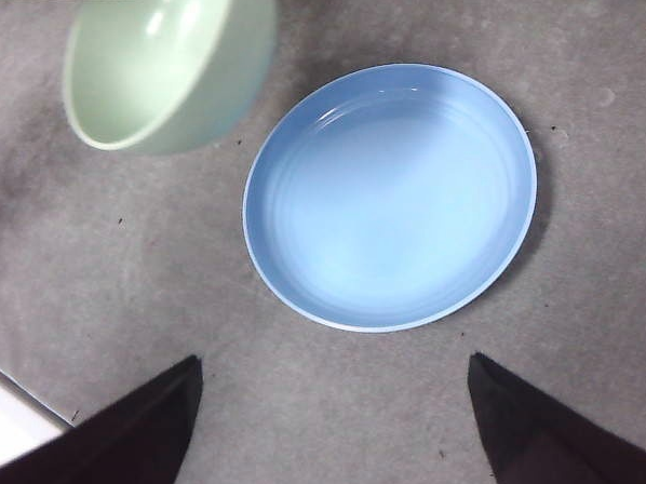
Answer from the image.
In gripper coordinates, the offset from the fingertips to the bowl at pixel column 163, row 70 is 11.5 centimetres left, 6.8 centimetres up and 24.9 centimetres forward.
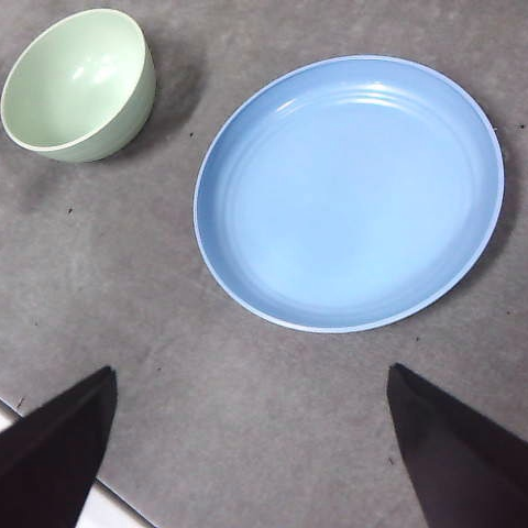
In gripper coordinates, the offset from the fingertips to the green bowl at pixel column 77, row 99 is 16.0 centimetres left, 4.6 centimetres up and 38.1 centimetres forward.
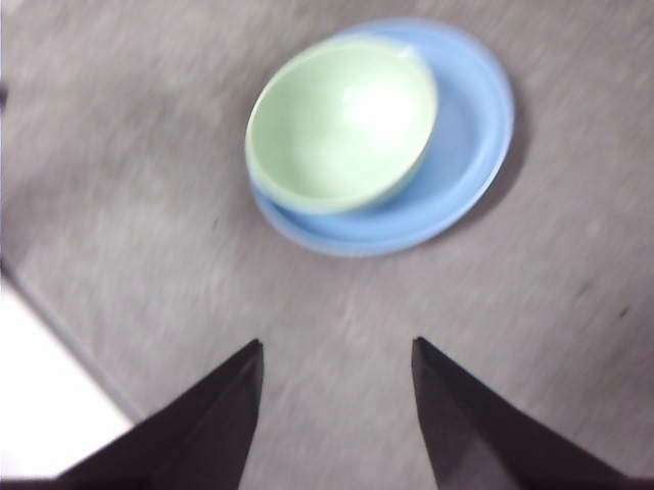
In gripper coordinates, the offset from the fingertips to the blue plate at pixel column 473, row 130 is 10.1 centimetres right, 2.7 centimetres up and 24.1 centimetres forward.
